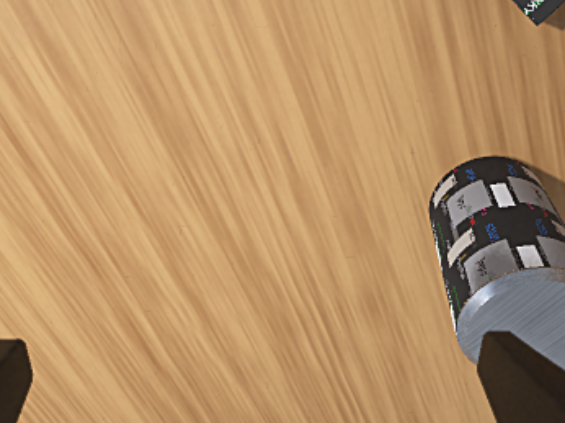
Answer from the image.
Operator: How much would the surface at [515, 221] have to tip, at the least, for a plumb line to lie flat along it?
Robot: 0°.
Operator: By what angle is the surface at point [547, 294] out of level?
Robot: 0°.
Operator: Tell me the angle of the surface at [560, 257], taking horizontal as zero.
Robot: 90°.
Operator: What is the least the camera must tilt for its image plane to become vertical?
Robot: 60°.
